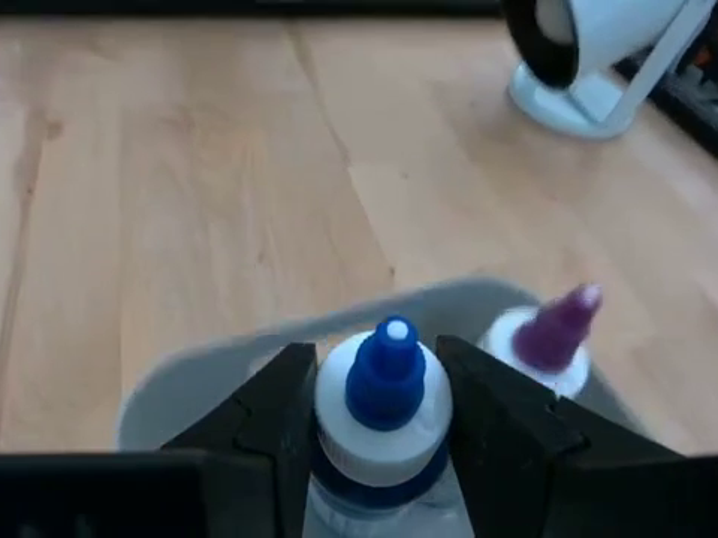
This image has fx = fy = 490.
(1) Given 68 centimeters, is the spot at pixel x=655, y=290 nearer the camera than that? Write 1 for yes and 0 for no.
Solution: 1
